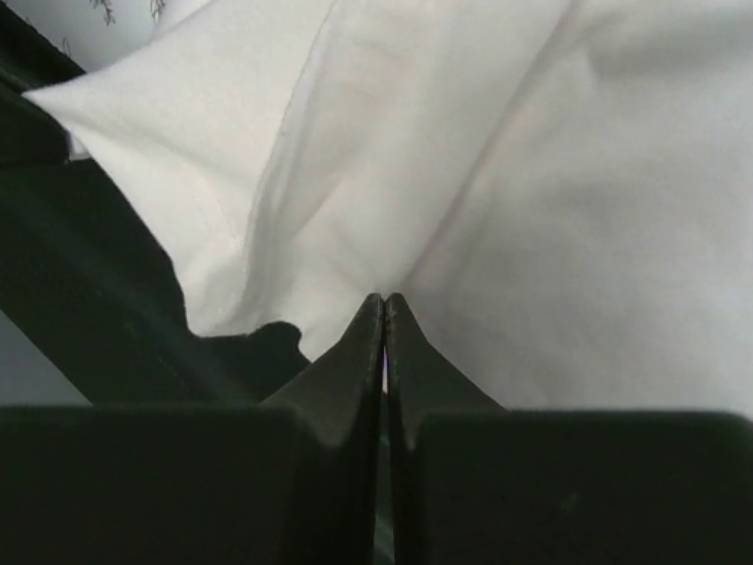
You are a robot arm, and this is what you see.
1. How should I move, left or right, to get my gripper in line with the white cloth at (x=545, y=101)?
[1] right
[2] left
1
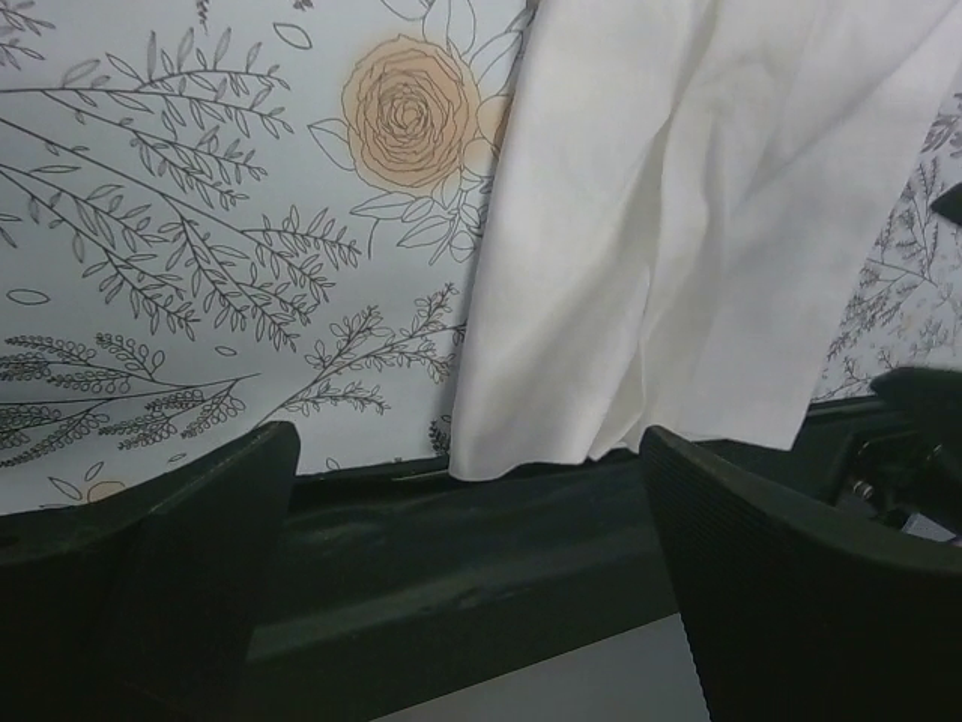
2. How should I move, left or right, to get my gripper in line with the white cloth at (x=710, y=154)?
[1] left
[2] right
2
